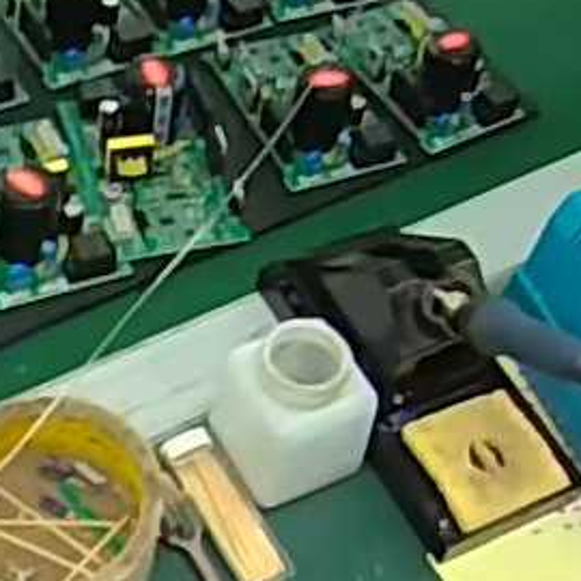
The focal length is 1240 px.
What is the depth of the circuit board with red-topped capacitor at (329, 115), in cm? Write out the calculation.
Edges: (205, 57), (407, 160)
Real span: about 12.1 cm
Apparent span = sqrt((407 - 205)^2 + (160 - 57)^2) = 227 px
Distance = focal length * real span / apparent span = 1240 * 12.1 / 227 = 66.1 cm
